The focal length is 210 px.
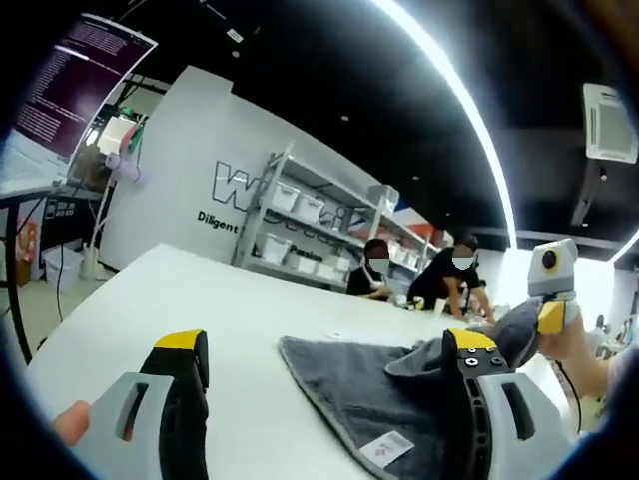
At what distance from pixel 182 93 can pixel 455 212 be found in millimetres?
5511

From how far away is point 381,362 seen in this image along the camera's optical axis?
0.337 m

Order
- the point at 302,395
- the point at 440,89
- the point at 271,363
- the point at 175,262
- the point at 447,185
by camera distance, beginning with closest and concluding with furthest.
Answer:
the point at 302,395 < the point at 271,363 < the point at 175,262 < the point at 440,89 < the point at 447,185

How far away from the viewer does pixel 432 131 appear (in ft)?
7.295

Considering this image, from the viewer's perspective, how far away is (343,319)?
0.629m

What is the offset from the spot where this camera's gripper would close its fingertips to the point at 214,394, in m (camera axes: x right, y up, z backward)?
(-0.101, -0.095, -0.015)

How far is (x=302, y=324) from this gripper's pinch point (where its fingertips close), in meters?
0.368

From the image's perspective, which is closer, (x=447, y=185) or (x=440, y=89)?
(x=440, y=89)

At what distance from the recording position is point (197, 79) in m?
1.677

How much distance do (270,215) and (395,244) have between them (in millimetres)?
1995

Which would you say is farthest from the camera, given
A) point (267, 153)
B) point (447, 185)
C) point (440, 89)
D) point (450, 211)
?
point (450, 211)

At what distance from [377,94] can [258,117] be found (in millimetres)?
1573

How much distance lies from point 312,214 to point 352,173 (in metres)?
1.491

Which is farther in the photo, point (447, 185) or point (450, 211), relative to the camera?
point (450, 211)

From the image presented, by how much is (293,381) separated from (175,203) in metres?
2.418

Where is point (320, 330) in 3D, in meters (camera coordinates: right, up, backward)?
(-0.006, -0.209, -0.460)

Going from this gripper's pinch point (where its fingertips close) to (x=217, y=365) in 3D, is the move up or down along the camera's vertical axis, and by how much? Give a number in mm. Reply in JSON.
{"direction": "down", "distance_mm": 93}

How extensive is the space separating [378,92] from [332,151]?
1370 millimetres

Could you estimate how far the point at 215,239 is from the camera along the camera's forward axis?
2333 mm

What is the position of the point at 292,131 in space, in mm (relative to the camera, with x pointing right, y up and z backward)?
(-453, 1551, -2731)

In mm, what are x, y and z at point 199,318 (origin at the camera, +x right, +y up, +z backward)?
(-202, -127, -284)

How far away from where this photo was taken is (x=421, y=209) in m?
4.584

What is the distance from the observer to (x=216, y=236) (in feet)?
7.656

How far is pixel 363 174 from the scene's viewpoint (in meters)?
3.551

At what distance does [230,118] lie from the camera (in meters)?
2.205

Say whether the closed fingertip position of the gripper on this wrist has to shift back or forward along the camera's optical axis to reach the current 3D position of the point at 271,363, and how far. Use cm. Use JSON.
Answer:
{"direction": "forward", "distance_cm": 12.1}

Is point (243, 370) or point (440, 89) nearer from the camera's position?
point (243, 370)
